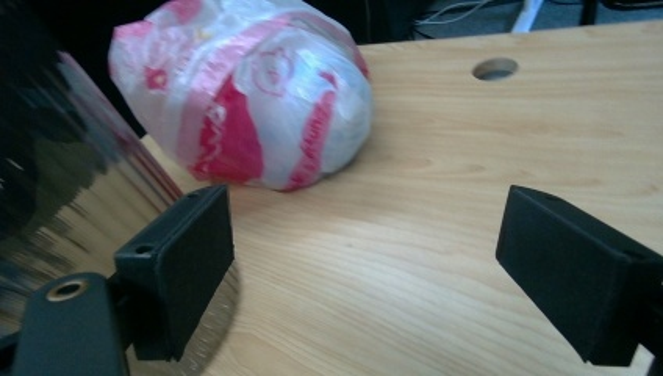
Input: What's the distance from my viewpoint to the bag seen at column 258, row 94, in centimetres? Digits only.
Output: 30.7
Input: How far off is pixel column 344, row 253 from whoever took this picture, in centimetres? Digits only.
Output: 29.8
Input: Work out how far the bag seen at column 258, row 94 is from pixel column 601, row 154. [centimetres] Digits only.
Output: 29.5
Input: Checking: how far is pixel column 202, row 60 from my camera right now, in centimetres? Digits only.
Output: 31.6
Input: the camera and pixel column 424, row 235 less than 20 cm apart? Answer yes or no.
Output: no
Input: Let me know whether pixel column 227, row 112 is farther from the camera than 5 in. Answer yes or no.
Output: yes
